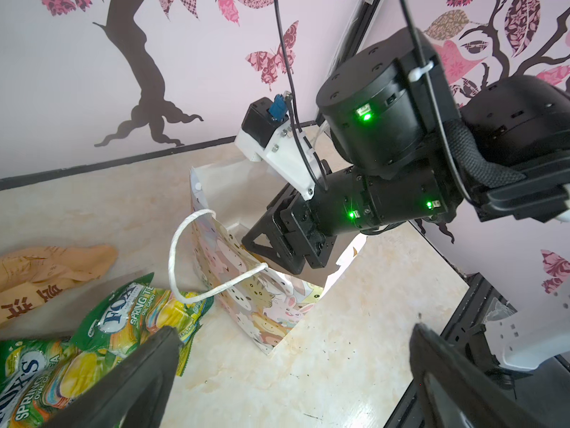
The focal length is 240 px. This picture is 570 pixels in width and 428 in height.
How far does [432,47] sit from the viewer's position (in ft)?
0.401

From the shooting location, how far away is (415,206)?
0.575 ft

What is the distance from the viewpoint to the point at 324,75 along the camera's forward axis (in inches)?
33.18

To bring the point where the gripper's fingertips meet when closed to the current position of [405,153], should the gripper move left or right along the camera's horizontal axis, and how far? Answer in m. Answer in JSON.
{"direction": "right", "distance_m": 0.077}

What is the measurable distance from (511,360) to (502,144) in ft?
1.346

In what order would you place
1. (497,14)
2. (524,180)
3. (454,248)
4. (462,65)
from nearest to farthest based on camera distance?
(524,180) → (497,14) → (462,65) → (454,248)

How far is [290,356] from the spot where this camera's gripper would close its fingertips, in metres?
0.400

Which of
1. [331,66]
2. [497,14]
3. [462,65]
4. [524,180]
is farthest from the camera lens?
[331,66]

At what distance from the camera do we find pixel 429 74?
12.7cm

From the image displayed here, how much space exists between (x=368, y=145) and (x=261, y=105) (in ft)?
0.375

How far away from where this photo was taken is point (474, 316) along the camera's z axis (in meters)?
0.612

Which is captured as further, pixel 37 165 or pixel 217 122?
pixel 217 122

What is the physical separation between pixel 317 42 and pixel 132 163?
0.622 metres

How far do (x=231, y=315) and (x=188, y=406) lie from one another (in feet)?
0.416

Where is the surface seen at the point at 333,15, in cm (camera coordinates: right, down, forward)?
(14.4, -54.6, 67.9)

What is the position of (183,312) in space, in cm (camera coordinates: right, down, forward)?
(-16.2, 14.7, 39.5)

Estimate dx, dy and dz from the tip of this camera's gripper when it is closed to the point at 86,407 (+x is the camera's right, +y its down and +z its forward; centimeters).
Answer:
(-4.7, -0.6, -3.8)

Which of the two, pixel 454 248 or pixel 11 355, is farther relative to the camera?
pixel 454 248

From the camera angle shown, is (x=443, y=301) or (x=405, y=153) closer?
(x=405, y=153)

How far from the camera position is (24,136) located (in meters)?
0.463

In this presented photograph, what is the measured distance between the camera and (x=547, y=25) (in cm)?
45.1

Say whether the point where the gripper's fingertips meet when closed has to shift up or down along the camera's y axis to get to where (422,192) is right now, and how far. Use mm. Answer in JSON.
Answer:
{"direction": "up", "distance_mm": 62}

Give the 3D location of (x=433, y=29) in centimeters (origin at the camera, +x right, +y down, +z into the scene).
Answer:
(39.0, -45.0, 59.6)

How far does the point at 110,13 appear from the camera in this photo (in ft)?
1.354

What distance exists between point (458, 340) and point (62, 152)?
0.958m

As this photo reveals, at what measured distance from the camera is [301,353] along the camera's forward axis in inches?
17.86

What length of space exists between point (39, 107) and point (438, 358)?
66.5cm
